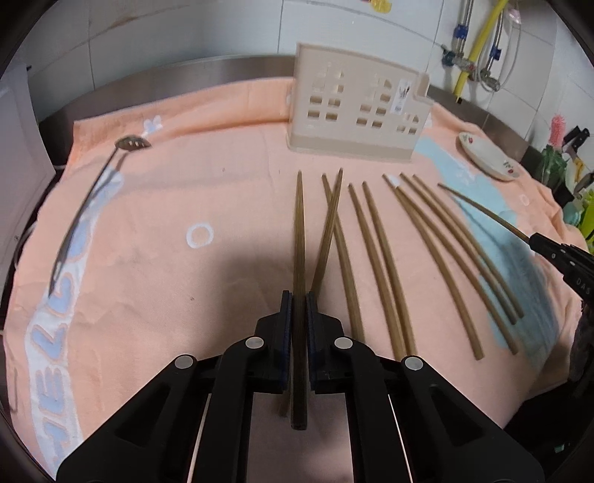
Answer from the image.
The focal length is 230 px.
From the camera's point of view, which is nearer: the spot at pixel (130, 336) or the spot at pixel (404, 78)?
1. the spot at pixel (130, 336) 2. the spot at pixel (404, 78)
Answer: 1.
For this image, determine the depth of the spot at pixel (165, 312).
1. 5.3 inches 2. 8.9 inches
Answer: 1.
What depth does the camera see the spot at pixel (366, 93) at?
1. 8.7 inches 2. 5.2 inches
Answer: 1.
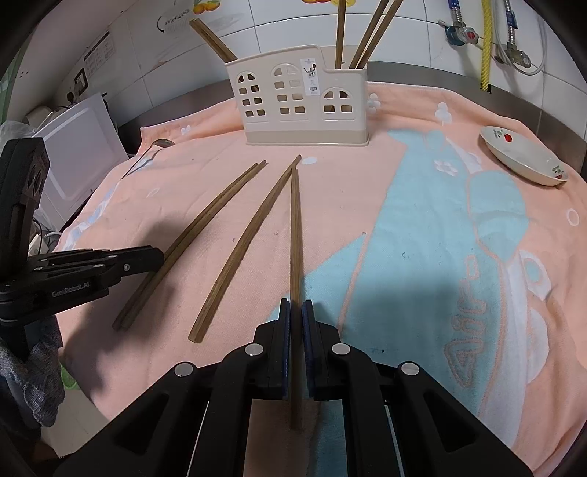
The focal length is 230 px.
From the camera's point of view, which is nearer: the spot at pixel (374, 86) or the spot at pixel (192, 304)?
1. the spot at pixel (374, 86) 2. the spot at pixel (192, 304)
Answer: 2.
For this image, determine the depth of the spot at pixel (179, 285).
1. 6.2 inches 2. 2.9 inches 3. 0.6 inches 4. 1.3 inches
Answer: 1.
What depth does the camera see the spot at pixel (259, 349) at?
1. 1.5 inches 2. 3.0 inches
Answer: 2.
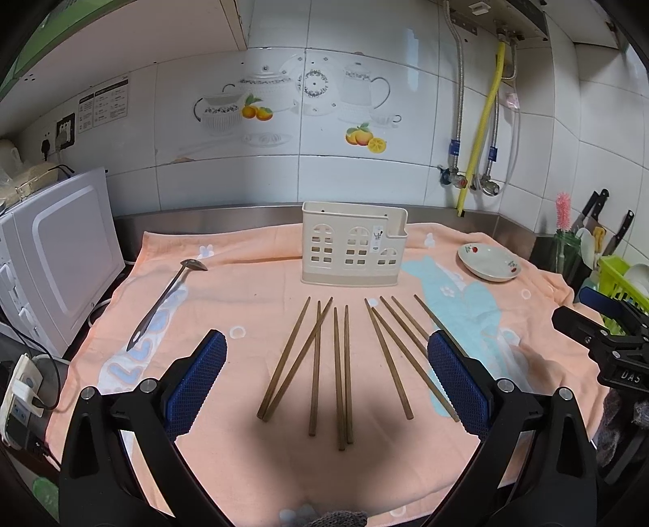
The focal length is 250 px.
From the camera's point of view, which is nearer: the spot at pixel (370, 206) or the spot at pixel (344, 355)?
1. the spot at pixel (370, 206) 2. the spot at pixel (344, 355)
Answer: 2.
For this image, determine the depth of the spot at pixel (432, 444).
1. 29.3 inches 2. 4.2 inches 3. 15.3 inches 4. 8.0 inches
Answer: 4.
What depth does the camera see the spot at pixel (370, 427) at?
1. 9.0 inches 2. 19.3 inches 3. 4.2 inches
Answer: 1.
